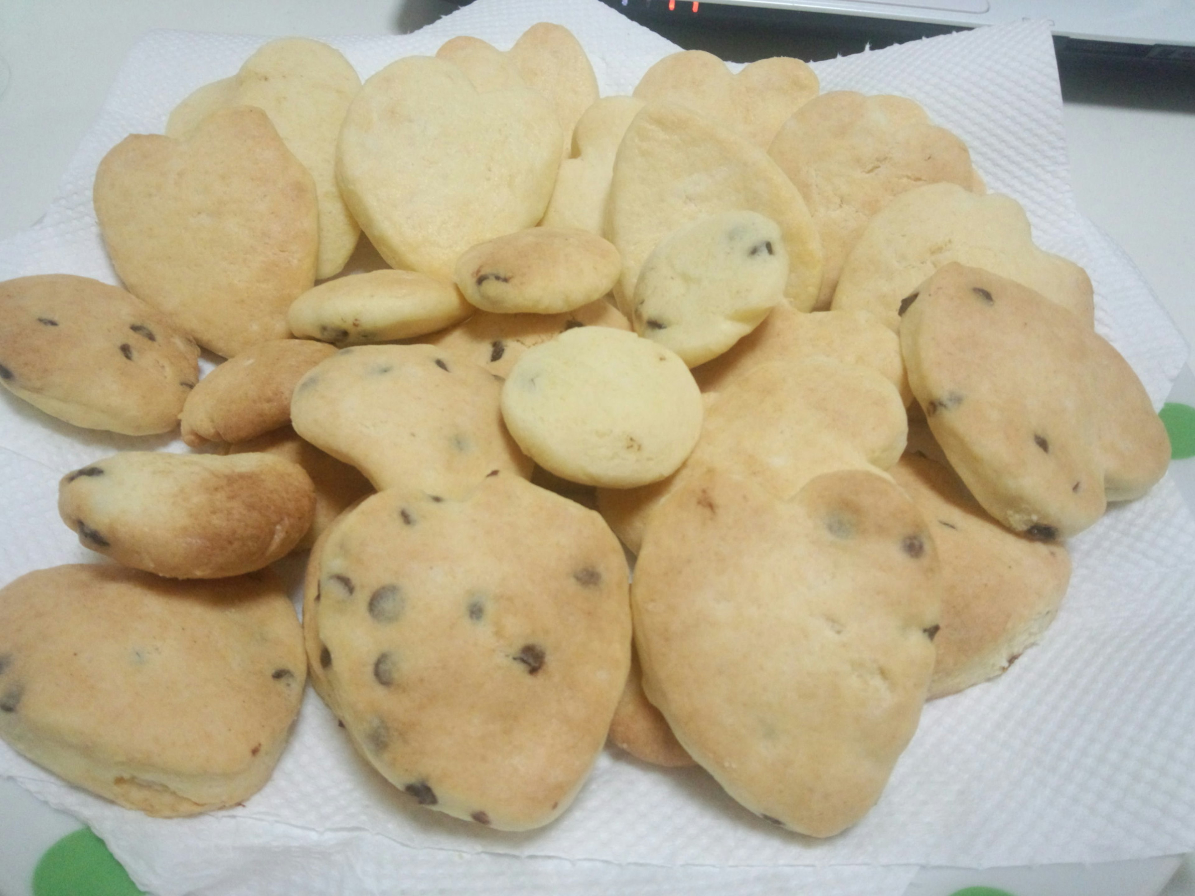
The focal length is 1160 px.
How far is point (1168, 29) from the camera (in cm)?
35.4
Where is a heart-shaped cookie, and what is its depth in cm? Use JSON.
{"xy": [212, 226], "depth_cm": 25.6}
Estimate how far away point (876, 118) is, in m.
0.273
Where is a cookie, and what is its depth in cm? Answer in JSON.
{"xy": [789, 638], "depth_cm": 20.0}
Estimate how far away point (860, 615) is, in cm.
20.1
